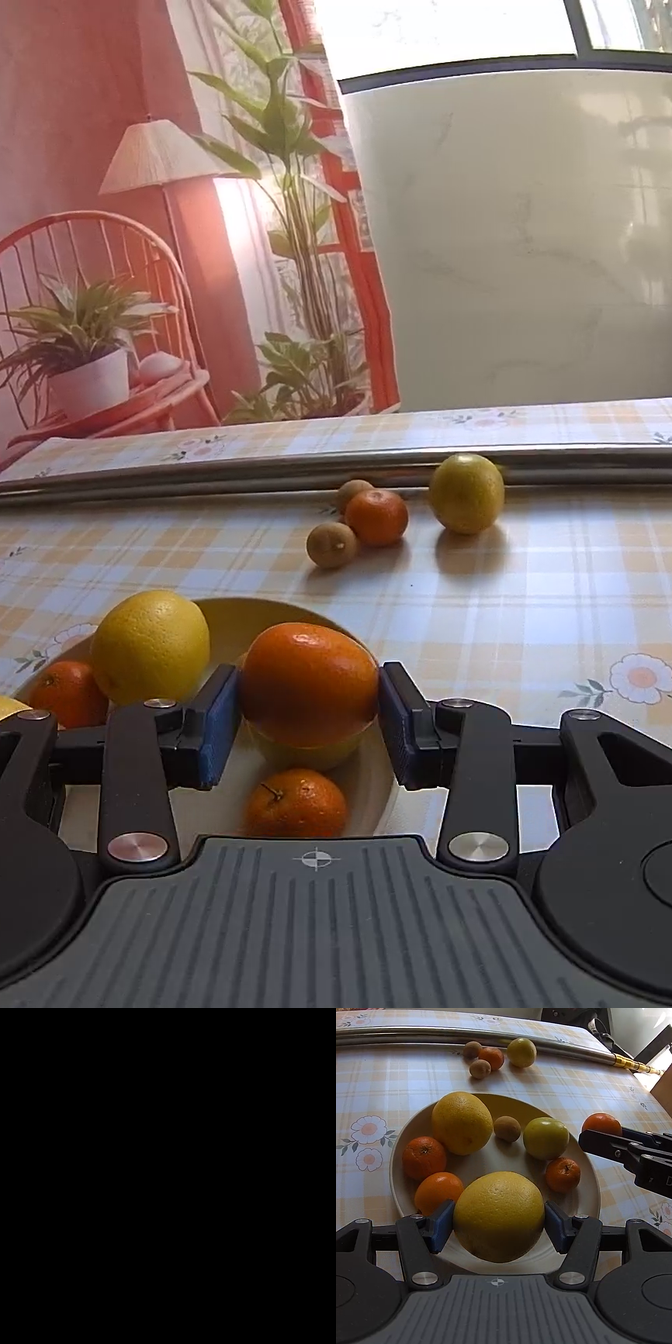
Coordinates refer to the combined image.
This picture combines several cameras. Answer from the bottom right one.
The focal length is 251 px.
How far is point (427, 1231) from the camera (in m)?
0.096
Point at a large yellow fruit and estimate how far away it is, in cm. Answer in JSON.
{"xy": [498, 1216], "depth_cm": 11.4}
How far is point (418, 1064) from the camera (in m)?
0.317
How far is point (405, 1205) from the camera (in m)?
0.175
